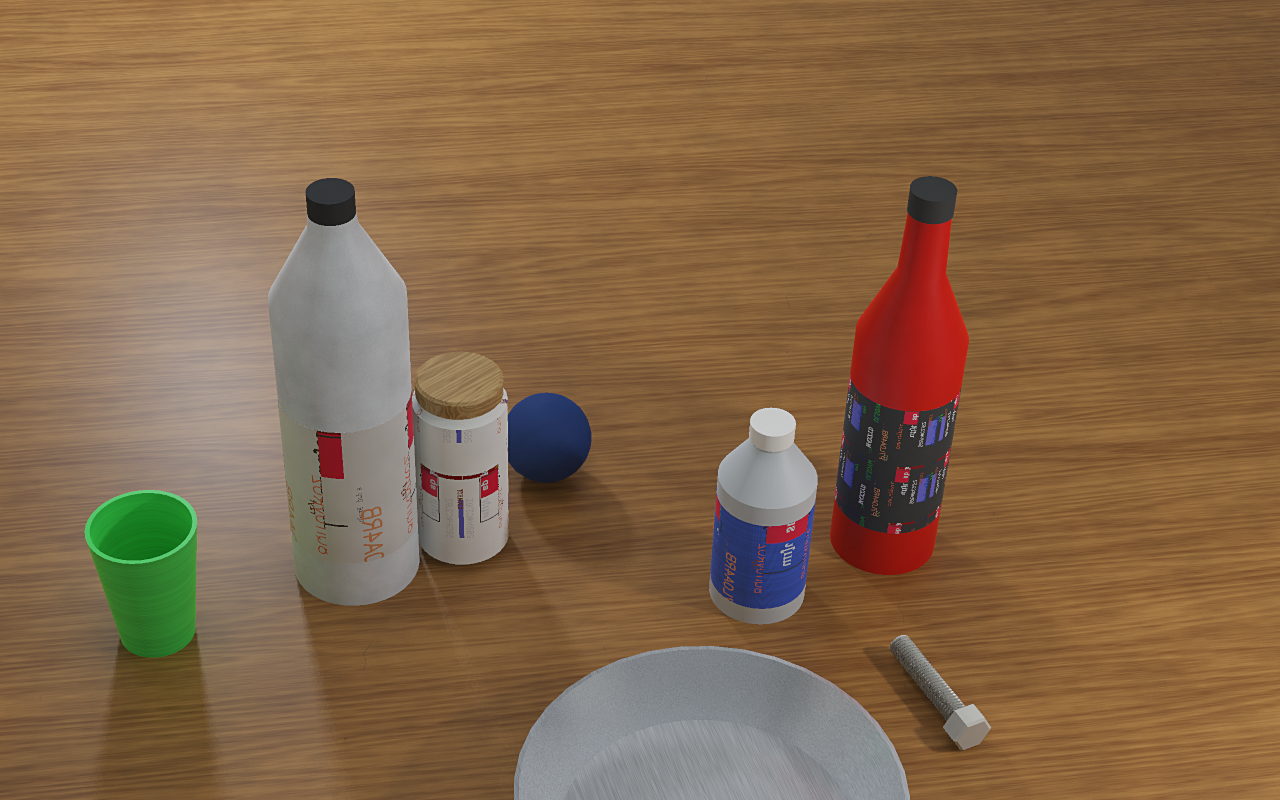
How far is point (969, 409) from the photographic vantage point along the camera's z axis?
5.218 ft

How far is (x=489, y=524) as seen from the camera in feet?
4.625

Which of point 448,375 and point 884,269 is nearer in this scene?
point 448,375

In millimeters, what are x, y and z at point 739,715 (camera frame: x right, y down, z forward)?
(65, 206, 1316)

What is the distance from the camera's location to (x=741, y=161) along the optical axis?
6.129ft

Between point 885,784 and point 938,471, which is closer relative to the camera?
point 885,784

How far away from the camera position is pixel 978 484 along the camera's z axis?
152.0 cm

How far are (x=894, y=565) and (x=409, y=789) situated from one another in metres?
0.386

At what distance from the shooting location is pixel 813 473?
4.433 feet

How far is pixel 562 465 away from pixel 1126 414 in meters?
0.459

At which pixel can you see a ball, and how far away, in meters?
[547, 437], 1.460 meters

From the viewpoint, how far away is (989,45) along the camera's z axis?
2060 mm

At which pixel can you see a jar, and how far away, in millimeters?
[461,457], 1362 millimeters

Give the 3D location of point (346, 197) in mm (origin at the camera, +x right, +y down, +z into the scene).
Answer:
(-179, -124, 1232)

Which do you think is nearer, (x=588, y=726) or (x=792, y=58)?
(x=588, y=726)

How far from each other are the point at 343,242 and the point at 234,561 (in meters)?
0.299

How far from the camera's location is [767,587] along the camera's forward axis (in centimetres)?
137.3

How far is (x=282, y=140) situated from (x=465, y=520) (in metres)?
0.610

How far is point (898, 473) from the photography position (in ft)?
4.524
